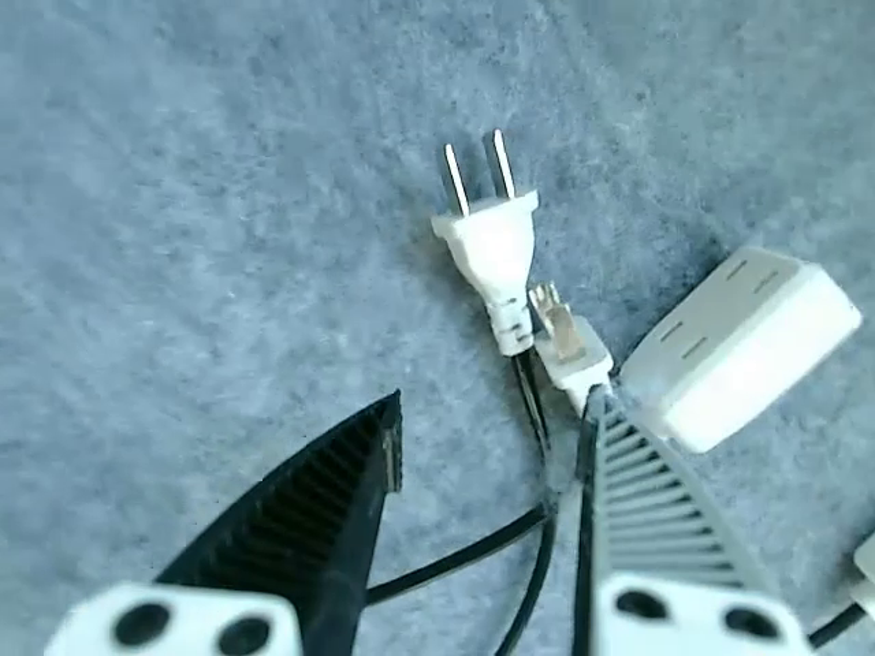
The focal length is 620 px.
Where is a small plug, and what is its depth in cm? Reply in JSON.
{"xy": [566, 347], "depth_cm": 15.5}
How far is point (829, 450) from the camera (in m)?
0.179
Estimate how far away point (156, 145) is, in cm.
13.9
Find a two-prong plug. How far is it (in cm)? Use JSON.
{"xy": [491, 241], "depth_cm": 14.4}
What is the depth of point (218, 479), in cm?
16.1
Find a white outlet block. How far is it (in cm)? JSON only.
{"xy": [738, 347], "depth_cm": 13.6}
